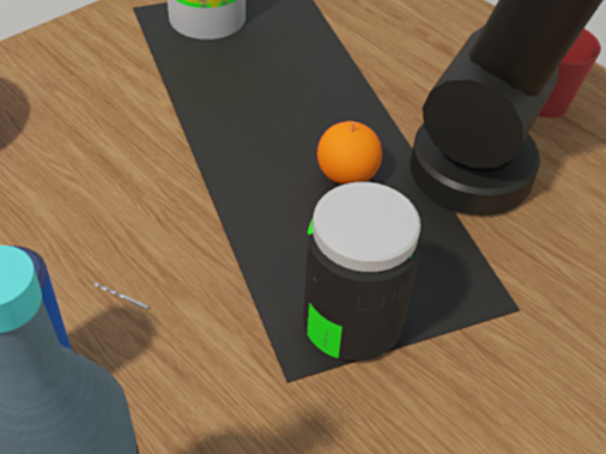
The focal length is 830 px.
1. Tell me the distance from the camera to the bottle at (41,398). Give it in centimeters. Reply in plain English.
The bottle at (41,398) sits about 36.0 centimeters away.
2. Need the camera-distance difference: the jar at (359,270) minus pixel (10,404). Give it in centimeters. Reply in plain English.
About 20.9 centimeters further away.
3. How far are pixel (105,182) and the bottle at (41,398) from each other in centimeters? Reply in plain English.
~43.7 centimeters
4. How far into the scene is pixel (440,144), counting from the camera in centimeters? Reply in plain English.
72.9 centimeters from the camera.
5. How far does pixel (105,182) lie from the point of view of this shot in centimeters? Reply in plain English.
Approximately 77.5 centimeters.
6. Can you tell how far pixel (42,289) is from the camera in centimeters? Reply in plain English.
Around 53.1 centimeters.
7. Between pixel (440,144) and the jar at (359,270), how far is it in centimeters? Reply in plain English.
About 20.9 centimeters apart.
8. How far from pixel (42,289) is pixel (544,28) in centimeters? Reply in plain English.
Roughly 40.9 centimeters.
